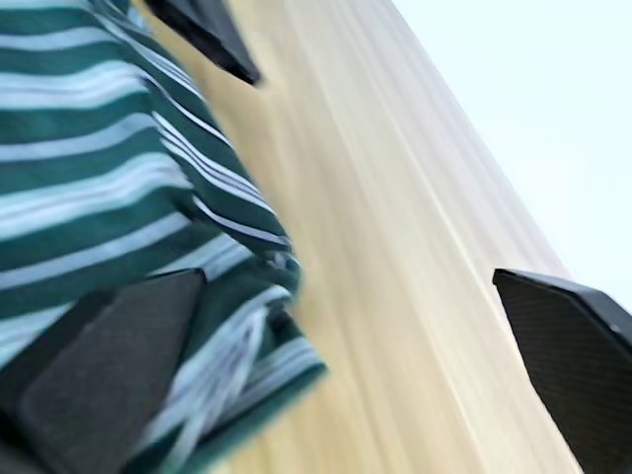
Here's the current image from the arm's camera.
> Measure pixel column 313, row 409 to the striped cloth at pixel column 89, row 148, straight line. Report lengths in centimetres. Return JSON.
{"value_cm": 14.3}
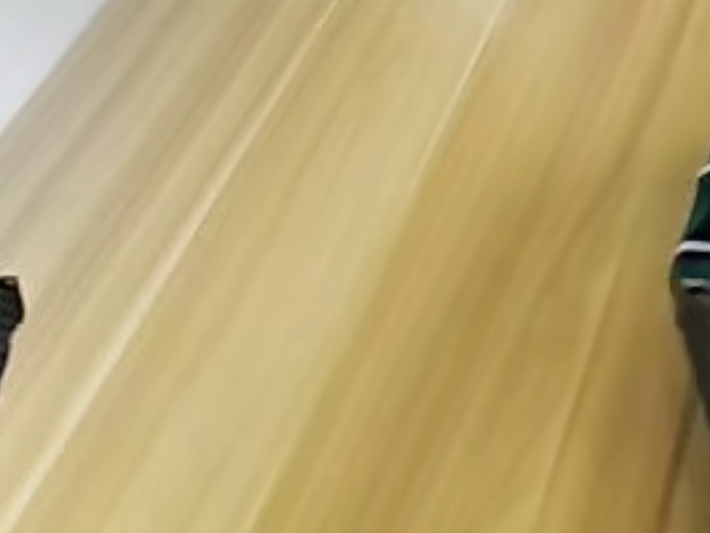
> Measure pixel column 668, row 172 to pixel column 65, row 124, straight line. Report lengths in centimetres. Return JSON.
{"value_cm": 50.7}
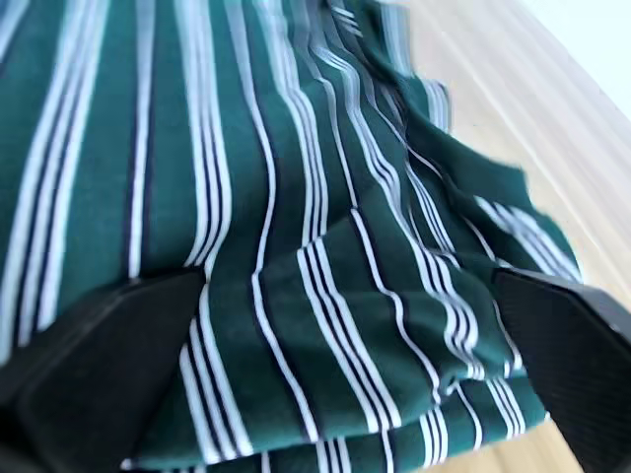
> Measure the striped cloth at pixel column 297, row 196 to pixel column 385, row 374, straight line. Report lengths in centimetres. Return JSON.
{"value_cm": 6.4}
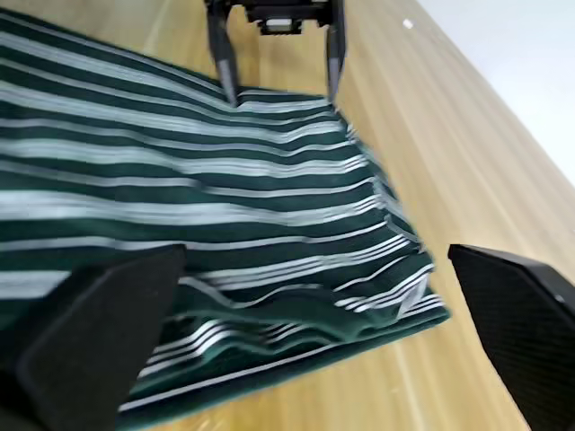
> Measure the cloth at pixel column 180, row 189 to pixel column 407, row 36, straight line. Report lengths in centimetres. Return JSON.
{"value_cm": 61.3}
